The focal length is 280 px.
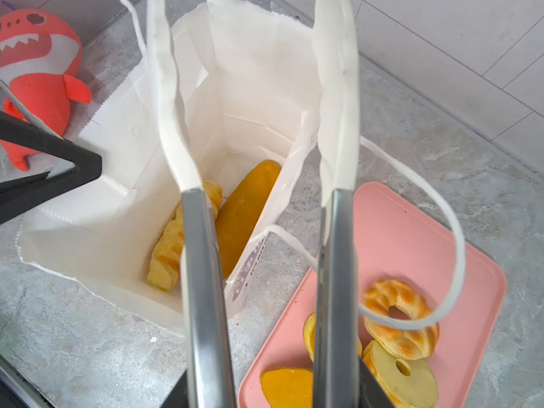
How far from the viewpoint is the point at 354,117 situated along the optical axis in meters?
0.096

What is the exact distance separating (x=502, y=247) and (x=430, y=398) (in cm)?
27.6

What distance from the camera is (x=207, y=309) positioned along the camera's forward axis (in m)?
0.069

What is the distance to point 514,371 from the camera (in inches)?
16.14

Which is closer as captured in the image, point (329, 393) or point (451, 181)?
point (329, 393)

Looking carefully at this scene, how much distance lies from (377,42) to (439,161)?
0.240 meters

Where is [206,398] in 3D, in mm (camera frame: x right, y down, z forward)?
(-15, 42, 65)

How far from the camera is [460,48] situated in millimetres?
454

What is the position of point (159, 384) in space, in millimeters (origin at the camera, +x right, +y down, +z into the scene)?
(-152, 227, 380)

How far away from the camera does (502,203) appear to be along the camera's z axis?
481 mm

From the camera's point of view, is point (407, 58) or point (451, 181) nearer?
point (451, 181)

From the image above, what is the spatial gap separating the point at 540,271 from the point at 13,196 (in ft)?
2.179

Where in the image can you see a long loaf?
(247, 210)

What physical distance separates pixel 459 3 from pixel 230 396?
0.550 meters

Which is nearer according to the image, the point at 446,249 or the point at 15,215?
the point at 15,215

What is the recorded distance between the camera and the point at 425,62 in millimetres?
503

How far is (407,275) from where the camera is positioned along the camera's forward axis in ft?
1.429

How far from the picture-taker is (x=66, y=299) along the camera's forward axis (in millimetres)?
402

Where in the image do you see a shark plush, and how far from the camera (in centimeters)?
[32, 66], 40.9 centimeters
